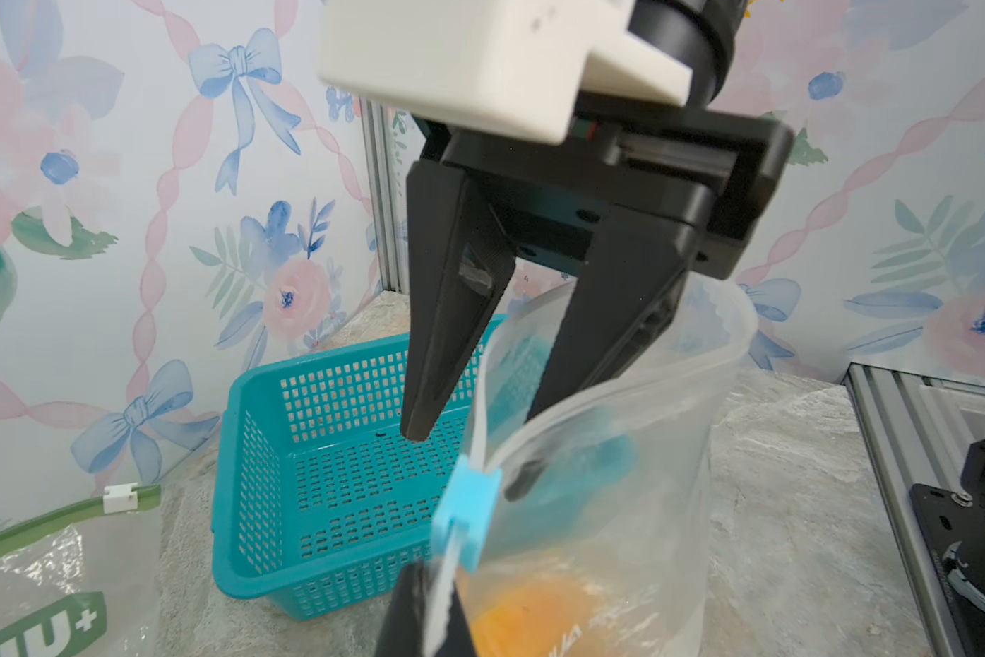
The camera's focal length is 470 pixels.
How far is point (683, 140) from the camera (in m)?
0.119
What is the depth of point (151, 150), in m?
0.508
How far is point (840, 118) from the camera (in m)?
0.533
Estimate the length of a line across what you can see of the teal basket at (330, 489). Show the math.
Physical size: about 27.0 cm
Edge pixels: (297, 619), (363, 344)
Apparent size = sqrt((363 - 297)^2 + (619 - 344)^2) = 283 px
